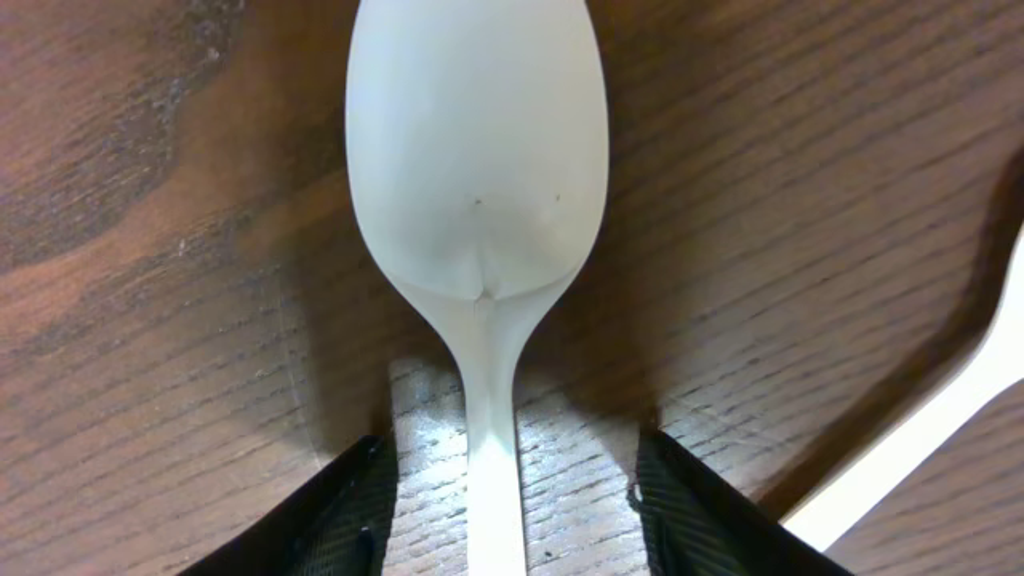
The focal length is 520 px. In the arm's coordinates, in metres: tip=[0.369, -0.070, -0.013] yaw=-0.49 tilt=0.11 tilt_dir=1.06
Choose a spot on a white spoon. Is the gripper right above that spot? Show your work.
White spoon: at (477, 111)
Where the gripper would land: (506, 473)
Error right in the picture ≈ -0.004 m
Error up in the picture ≈ 0.063 m
Picture right, in the arm's axes = (cos(yaw), sin(yaw)) = (cos(-0.49), sin(-0.49)) = (0.882, -0.471)
Picture up, in the arm's axes = (-sin(yaw), cos(yaw)) = (0.471, 0.882)
Move = error right · picture right + error up · picture up = -0.004 · (0.882, -0.471) + 0.063 · (0.471, 0.882) = (0.026, 0.057) m
Goal = tip + move = (0.369, -0.070) + (0.026, 0.057) = (0.395, -0.013) m
Length of the move = √(0.026² + 0.057²) = 0.063 m
Lined up (within 0.02 m)? 0.063 ≥ 0.02, so no
